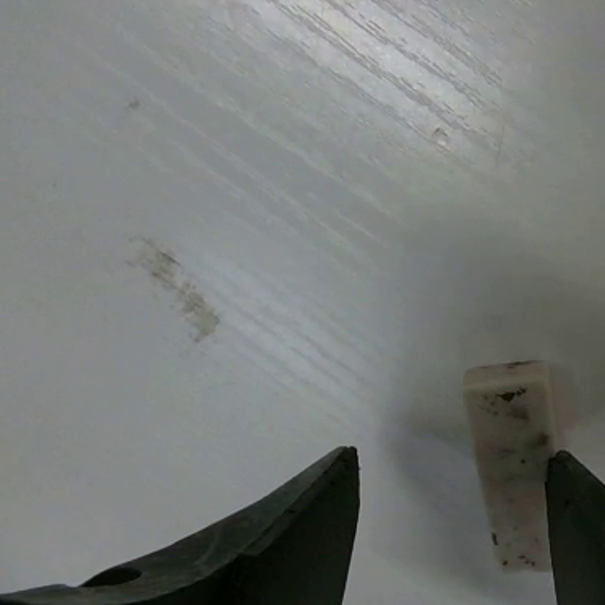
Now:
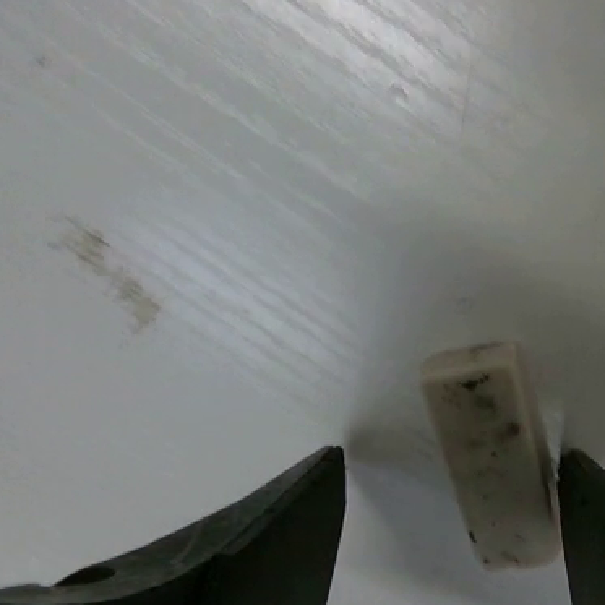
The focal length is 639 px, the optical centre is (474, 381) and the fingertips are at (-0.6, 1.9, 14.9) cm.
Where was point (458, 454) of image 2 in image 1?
[489, 460]
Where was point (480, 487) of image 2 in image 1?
[507, 492]
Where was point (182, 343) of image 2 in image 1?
[237, 351]
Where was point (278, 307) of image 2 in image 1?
[323, 321]
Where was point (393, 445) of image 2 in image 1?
[424, 448]
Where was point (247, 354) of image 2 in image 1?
[293, 362]
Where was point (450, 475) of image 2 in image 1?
[480, 479]
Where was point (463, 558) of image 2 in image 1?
[486, 560]
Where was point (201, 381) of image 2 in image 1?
[251, 387]
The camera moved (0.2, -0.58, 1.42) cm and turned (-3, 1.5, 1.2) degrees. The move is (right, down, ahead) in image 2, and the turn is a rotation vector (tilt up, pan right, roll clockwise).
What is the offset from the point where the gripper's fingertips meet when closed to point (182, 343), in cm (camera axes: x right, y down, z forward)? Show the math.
In image 1: (237, 351)
Lens distortion: small
Without the rotation = (237, 351) rotated by (3, -1.5, -1.2) degrees = (216, 322)
Shift in x = 216 - 182 = 34 px
Pixels from centre = 216 - 474 = -258 px
Depth = (focal length × move right - pixels from centre × move ahead) / shift = (639 × 0.2 - (-258) × 1.42) / 34 = (127.8 - (-366.36)) / 34 = 494.16 / 34 = 14.5 cm
Right of the camera = (x - centre x) × depth / focal length = (182 - 474) × 14.5 / 639 = -6.6 cm
Down from the camera = (y - centre y) × depth / focal length = (343 - 381) × 14.5 / 639 = -0.9 cm
From the fingertips = (right, down, depth) - fingertips = (-6.6, -0.9, 14.5) - (-0.6, 1.9, 14.9) = (-6.0, -2.8, -0.4) cm
If I closed now, would that point be between the fingertips? no
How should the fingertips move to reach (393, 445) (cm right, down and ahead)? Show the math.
In image 1: (424, 448)
Lens distortion: small
Without the rotation = (424, 448) rotated by (3, -1.5, -1.2) degrees = (408, 416)
Shift in y = 416 - 445 = -29 px
Pixels from centre = 416 - 381 = 35 px
Depth = (focal length × move down - pixels from centre × move ahead) / shift = (639 × (-0.58) - 35 × 1.42) / (-29) = (-370.62 - 49.7) / (-29) = -420.32 / (-29) = 14.5 cm
Right of the camera = (x - centre x) × depth / focal length = (393 - 474) × 14.5 / 639 = -1.8 cm
Down from the camera = (y - centre y) × depth / focal length = (445 - 381) × 14.5 / 639 = 1.5 cm
From the fingertips = (right, down, depth) - fingertips = (-1.8, 1.5, 14.5) - (-0.6, 1.9, 14.9) = (-1.2, -0.4, -0.4) cm
If I closed now, would that point be between the fingertips? yes
